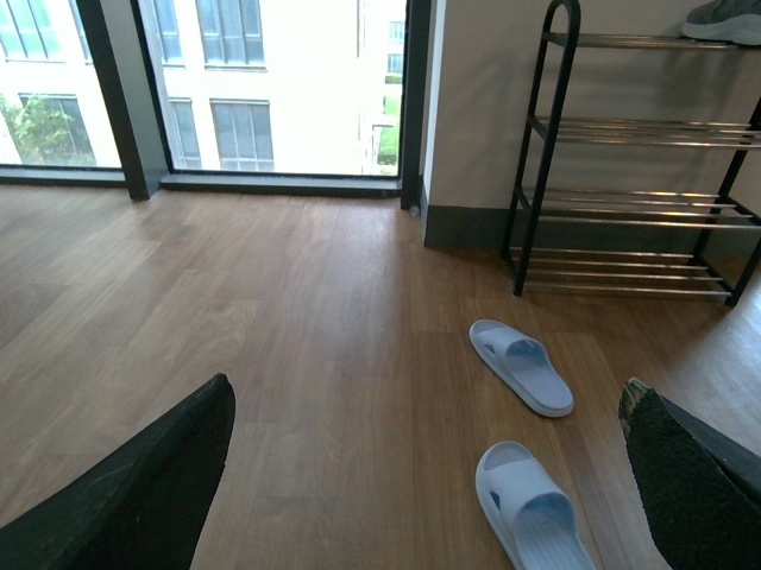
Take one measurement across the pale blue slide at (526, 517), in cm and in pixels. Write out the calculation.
Physical span ≈ 9.4 cm
Endpoints: (497, 534), (565, 495)
Span in the image = √((565 − 497)² + (534 − 495)²) = 78 px
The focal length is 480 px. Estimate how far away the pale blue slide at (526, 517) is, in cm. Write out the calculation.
Distance = focal length × physical span ÷ span in the image = 480 × 9.4 ÷ 78 = 57.8 cm
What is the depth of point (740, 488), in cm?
6.9
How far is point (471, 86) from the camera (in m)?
1.06
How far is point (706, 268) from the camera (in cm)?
111.8
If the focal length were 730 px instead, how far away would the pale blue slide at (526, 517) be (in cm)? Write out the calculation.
Distance = focal length × physical span ÷ span in the image = 730 × 9.4 ÷ 78 = 88.0 cm
